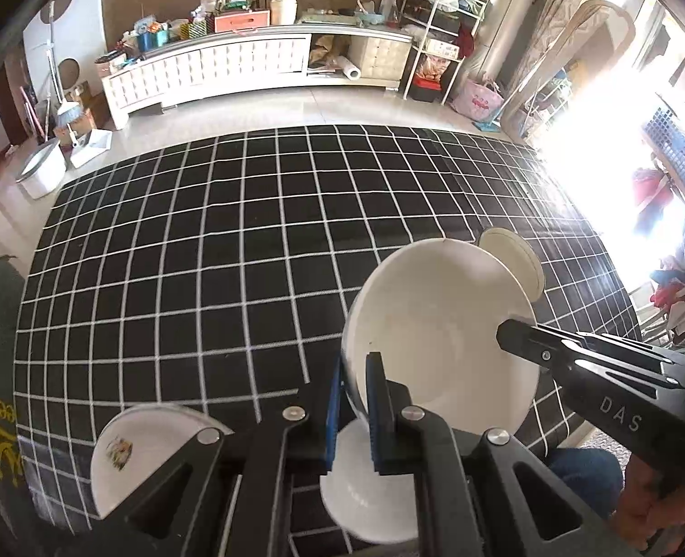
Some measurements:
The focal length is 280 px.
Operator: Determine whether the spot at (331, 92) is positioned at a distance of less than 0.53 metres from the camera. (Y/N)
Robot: N
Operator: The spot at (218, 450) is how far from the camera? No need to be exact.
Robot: 0.06 metres or so.
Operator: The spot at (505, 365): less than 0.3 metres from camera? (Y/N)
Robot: Y
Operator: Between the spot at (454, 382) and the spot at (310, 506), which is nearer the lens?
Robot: It looks like the spot at (454, 382) is nearer.
